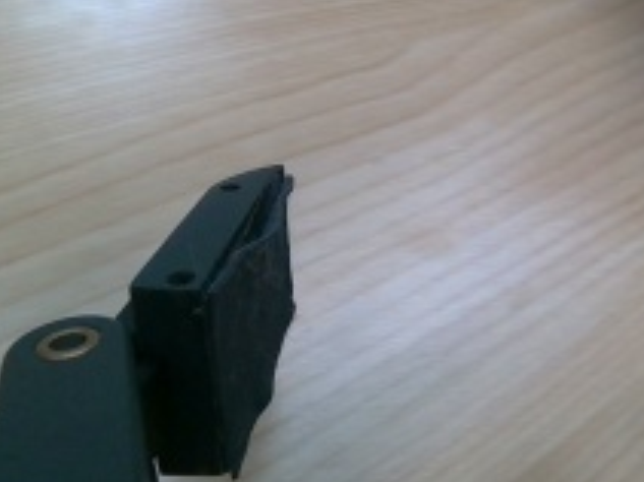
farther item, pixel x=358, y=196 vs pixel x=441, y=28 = pixel x=441, y=28
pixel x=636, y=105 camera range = 0.177 m
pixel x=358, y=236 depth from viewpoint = 0.143 m
